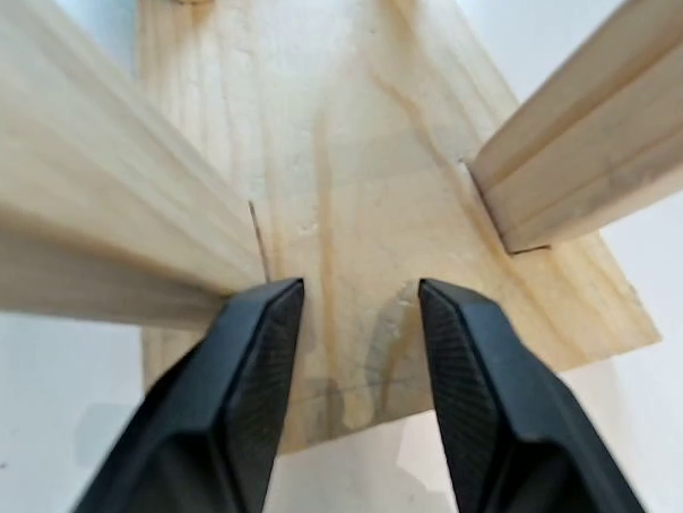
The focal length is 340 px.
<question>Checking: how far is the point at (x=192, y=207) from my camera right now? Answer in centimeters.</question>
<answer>Depth: 7.8 centimeters.</answer>
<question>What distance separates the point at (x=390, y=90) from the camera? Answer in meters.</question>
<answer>It's roughly 0.154 meters from the lens.</answer>
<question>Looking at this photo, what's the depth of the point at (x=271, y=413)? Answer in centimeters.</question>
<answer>7.1 centimeters from the camera.</answer>
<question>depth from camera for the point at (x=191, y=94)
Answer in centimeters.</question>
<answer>Approximately 15.1 centimeters.</answer>
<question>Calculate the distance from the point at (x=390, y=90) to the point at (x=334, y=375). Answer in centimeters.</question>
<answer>Looks like 12.3 centimeters.</answer>
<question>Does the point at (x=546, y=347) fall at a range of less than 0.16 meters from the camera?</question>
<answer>Yes</answer>
